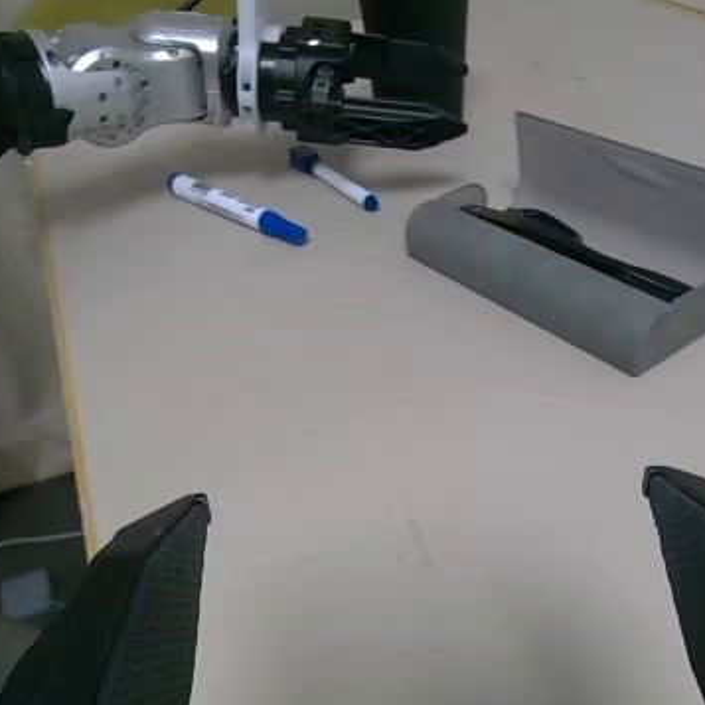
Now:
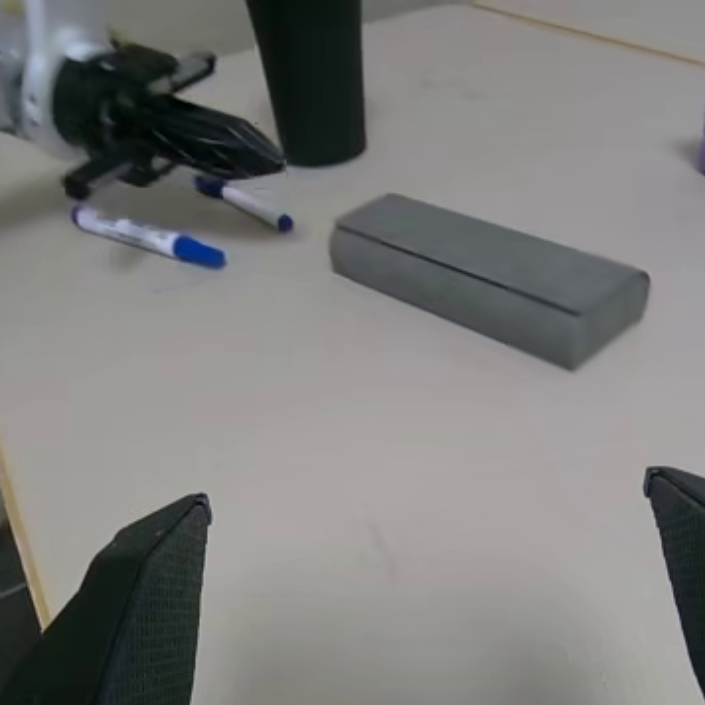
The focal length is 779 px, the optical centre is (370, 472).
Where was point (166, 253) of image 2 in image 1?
[252, 226]
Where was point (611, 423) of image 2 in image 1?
[667, 437]
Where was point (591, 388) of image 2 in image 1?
[653, 394]
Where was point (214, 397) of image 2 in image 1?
[277, 374]
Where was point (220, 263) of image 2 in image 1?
[302, 240]
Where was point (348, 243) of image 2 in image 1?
[424, 229]
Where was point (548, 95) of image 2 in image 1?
[659, 83]
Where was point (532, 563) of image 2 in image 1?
[562, 572]
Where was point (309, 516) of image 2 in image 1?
[351, 501]
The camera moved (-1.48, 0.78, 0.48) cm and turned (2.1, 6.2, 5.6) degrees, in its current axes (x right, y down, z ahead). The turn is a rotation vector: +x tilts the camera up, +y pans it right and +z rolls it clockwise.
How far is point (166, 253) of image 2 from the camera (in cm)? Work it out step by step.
Same point in image 1: (252, 226)
Lens distortion: small
Corrected for the turn = (252, 226) rotated by (-2.1, -6.2, -5.6) degrees = (143, 268)
Disparity in x = 143 - 166 = -23 px
Pixels from centre = 143 - 370 = -227 px
Depth = (focal length * move right - pixels from centre * move ahead) / disparity = (779 * (-1.48) - (-227) * 0.48) / (-23) = (-1152.92 - (-108.96)) / (-23) = -1043.96 / (-23) = 45.4 cm
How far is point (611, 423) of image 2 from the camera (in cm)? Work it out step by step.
Same point in image 1: (667, 437)
Lens distortion: small
Corrected for the turn = (667, 437) rotated by (-2.1, -6.2, -5.6) degrees = (570, 442)
Disparity in x = 570 - 611 = -41 px
Pixels from centre = 570 - 370 = 200 px
Depth = (focal length * move right - pixels from centre * move ahead) / disparity = (779 * (-1.48) - 200 * 0.48) / (-41) = (-1152.92 - 96) / (-41) = -1248.92 / (-41) = 30.5 cm
